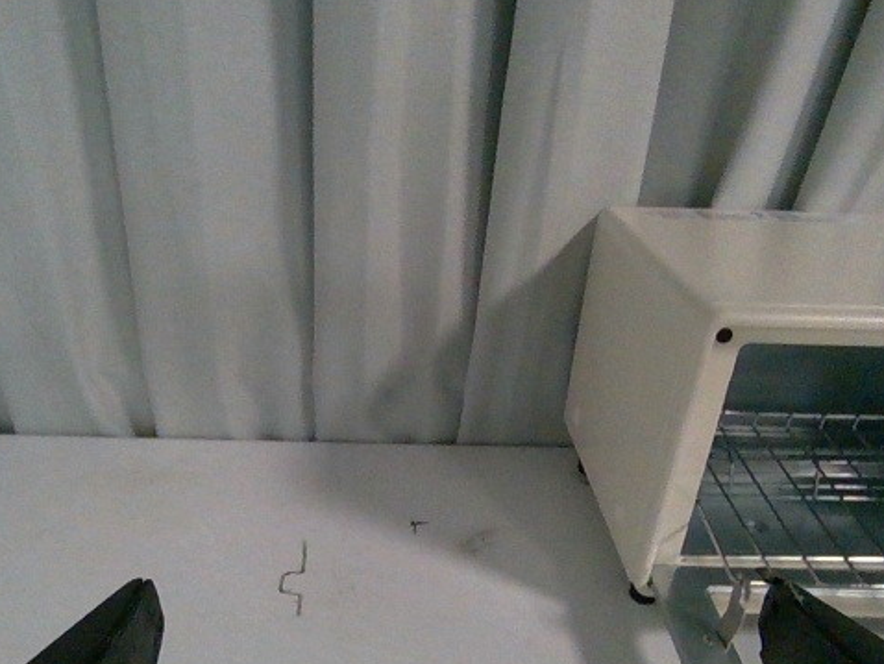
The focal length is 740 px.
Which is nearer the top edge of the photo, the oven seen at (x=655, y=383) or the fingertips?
the oven seen at (x=655, y=383)
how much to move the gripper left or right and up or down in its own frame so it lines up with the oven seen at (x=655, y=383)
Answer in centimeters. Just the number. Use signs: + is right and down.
14.5, 11.2
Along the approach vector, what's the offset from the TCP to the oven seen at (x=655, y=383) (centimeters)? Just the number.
28.8
